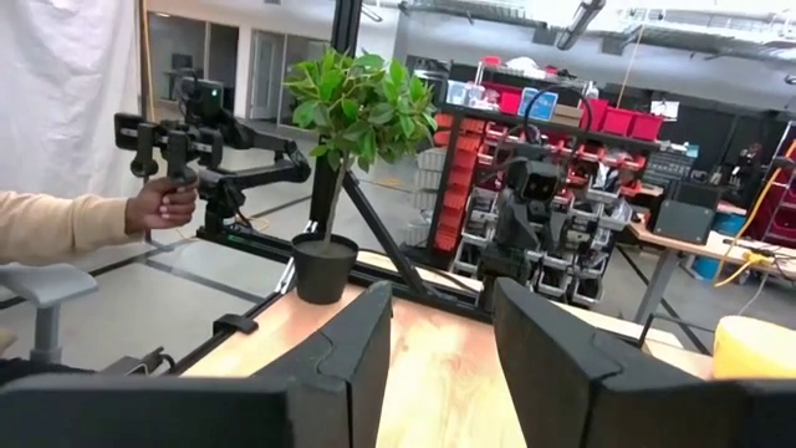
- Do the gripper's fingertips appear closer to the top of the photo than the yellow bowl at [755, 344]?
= yes
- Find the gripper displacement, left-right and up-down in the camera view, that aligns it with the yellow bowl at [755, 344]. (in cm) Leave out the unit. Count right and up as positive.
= +32.8, -18.1
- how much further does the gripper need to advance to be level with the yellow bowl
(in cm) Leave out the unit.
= 21.5
